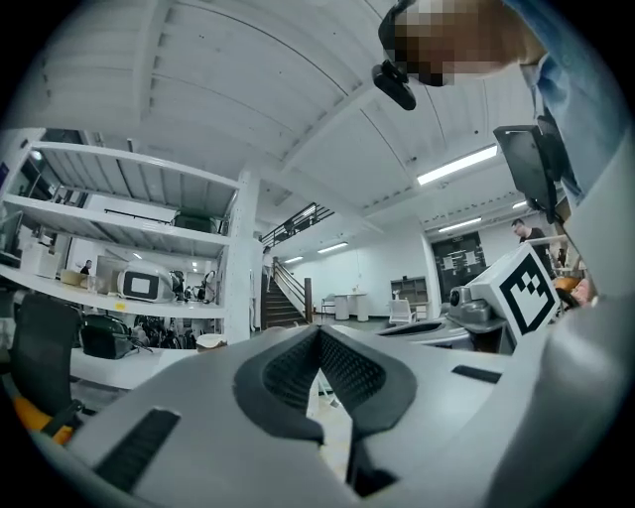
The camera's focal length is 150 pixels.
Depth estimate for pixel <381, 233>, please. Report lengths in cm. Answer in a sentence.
It's roughly 405 cm from the lens.
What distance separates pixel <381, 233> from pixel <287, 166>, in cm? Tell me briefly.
323 cm
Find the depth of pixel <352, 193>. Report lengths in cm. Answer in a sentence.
That's 267 cm.
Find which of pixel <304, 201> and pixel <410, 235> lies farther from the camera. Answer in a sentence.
The more distant is pixel <304, 201>.
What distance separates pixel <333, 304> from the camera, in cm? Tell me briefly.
459 cm, roughly.
